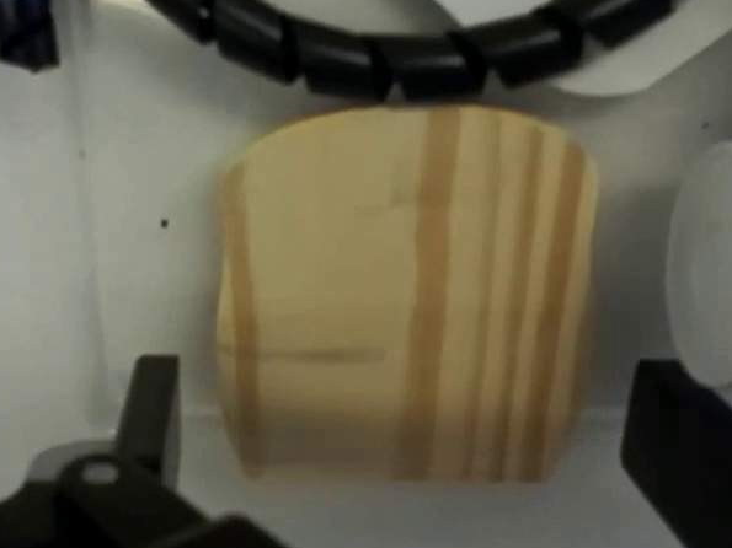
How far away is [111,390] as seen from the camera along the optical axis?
0.586 feet

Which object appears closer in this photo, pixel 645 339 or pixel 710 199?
pixel 710 199

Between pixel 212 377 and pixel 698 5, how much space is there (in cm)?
10.9

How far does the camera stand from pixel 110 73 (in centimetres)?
15.6

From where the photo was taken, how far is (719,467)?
0.455 ft

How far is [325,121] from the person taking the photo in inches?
6.24

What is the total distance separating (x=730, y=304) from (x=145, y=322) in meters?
0.10

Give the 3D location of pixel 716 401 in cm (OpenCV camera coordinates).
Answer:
(5.3, 2.0, 14.7)

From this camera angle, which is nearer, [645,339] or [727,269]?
[727,269]

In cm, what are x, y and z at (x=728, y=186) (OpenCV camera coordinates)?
(5.7, -1.4, 15.4)

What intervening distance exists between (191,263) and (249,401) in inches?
1.17

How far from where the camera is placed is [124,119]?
0.523 feet

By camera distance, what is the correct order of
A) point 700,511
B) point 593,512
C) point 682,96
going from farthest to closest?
1. point 593,512
2. point 682,96
3. point 700,511

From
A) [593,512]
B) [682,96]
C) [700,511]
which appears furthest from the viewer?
[593,512]

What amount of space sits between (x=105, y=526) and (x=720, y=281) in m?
0.11

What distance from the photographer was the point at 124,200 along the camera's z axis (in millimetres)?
165

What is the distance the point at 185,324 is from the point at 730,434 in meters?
0.10

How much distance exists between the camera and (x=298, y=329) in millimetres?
174

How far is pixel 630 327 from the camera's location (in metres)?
0.18

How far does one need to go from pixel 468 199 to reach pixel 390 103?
0.073 ft

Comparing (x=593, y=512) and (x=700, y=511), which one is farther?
(x=593, y=512)

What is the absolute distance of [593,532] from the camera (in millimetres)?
200

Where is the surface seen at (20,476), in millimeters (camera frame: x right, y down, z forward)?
(-73, 43, 183)
